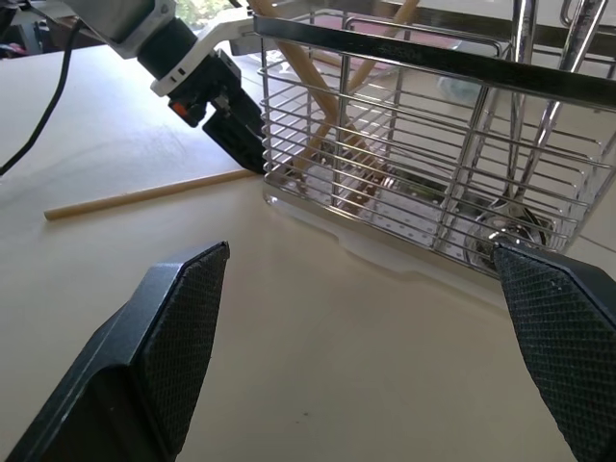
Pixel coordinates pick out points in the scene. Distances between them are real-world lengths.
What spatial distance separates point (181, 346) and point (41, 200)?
31.2 centimetres

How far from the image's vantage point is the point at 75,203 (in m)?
0.300

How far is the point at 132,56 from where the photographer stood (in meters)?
0.285

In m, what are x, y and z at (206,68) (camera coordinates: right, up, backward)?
(-0.076, 0.126, -0.293)

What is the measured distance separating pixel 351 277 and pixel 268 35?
15.6 cm

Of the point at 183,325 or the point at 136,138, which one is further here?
the point at 136,138

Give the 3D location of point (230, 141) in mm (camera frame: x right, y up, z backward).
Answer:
(-65, 79, -335)

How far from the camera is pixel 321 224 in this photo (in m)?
0.295

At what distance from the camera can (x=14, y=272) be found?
24.8 cm

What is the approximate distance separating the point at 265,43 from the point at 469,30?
4.84 inches

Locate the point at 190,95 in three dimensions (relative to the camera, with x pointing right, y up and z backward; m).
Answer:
(-0.092, 0.109, -0.304)

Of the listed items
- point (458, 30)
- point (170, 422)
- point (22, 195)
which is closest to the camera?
point (170, 422)

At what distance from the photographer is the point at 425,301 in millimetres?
241

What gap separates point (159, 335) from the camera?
2.47 inches

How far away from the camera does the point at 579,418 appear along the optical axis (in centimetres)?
6.8

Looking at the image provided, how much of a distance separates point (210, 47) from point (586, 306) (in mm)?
278

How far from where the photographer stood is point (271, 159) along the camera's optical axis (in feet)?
0.974

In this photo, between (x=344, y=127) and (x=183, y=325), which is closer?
(x=183, y=325)

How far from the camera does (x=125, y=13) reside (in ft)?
0.835

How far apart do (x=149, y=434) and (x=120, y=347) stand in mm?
17

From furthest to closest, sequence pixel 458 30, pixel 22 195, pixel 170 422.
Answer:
pixel 22 195, pixel 458 30, pixel 170 422

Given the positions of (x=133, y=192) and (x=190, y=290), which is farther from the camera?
(x=133, y=192)

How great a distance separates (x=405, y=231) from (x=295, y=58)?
0.442 ft
